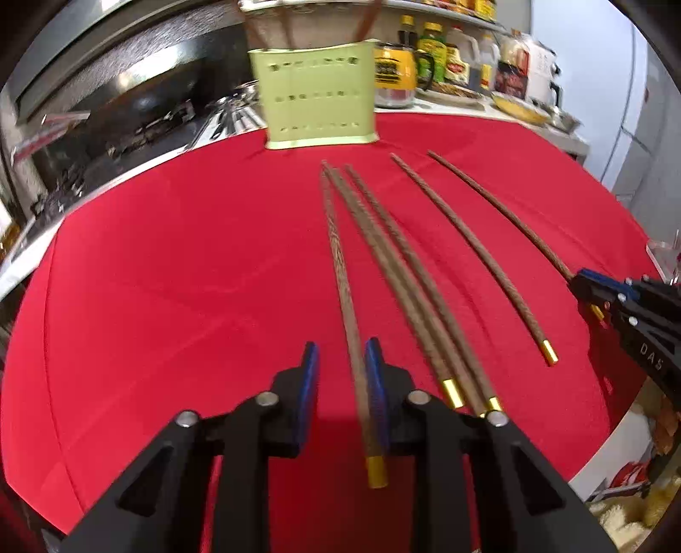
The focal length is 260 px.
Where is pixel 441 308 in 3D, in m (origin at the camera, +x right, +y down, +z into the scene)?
(0.058, 0.013, 0.142)

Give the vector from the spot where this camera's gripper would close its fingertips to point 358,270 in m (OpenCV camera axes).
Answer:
(0.012, -0.045, 0.035)

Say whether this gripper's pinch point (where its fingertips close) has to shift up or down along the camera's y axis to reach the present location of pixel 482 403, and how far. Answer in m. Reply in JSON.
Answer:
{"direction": "down", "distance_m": 0.023}

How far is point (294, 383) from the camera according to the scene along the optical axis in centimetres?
8.7

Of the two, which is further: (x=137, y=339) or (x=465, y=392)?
(x=137, y=339)

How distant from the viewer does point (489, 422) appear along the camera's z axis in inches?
2.40

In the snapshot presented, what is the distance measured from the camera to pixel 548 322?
0.134 m

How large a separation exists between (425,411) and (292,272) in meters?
0.123

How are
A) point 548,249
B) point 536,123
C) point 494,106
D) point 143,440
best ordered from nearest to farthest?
point 143,440, point 548,249, point 536,123, point 494,106

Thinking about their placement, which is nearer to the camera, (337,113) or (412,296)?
(412,296)

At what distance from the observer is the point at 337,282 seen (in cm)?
16.1

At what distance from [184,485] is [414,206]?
224 millimetres

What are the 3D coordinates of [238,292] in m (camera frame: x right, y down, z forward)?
(-0.065, 0.004, 0.160)

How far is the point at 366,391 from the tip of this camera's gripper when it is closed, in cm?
2.3

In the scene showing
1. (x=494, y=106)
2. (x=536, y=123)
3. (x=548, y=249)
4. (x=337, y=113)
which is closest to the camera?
(x=548, y=249)

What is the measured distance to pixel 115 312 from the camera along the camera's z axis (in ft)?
0.500

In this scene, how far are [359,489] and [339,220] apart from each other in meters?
0.176

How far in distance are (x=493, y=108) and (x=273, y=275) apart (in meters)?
0.748

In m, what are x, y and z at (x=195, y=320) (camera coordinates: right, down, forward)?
(-0.092, 0.021, 0.148)

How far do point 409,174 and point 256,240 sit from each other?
158 mm

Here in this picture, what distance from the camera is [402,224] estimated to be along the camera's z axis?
19.1 cm

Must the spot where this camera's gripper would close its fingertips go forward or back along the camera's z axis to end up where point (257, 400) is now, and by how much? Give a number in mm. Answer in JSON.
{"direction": "back", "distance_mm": 56}

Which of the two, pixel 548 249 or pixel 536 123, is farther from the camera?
pixel 536 123

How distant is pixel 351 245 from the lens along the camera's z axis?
0.590 feet

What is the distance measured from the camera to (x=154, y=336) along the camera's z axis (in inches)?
5.55

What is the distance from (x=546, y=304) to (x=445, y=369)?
99 mm

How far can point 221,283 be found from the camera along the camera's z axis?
16.5 centimetres
